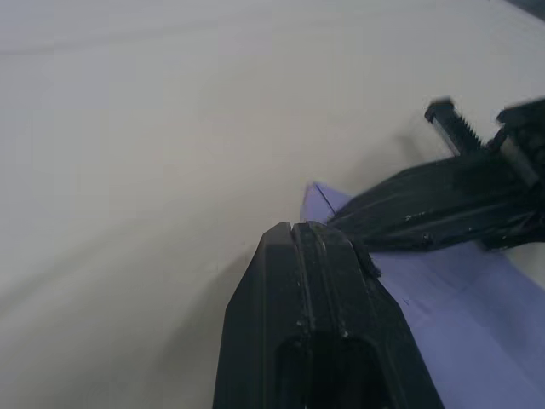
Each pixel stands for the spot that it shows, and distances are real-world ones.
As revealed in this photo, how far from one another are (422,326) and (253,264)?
0.269ft

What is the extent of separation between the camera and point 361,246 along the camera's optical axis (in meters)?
0.075

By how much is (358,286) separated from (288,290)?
1.3cm

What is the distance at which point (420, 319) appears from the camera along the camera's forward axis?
4.80 inches

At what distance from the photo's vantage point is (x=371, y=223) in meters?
0.120

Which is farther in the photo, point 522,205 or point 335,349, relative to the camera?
point 522,205

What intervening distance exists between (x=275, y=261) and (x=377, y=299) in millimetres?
21

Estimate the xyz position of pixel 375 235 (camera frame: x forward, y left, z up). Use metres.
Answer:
(0.118, -0.036, -0.011)

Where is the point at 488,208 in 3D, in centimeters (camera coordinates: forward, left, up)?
(12.2, -7.9, -0.2)

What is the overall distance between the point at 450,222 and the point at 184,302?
0.327ft

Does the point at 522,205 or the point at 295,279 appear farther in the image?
the point at 522,205

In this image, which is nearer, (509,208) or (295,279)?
(295,279)

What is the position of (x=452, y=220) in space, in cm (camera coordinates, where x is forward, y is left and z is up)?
(12.0, -6.5, -0.6)

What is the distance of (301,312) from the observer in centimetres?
5.8

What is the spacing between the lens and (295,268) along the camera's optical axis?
66mm

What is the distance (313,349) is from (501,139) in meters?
0.124

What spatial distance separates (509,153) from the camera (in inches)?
5.11

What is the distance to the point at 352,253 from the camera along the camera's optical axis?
0.070 m

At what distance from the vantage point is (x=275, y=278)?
64mm

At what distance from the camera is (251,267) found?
7.3 cm

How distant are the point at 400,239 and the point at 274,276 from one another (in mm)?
71
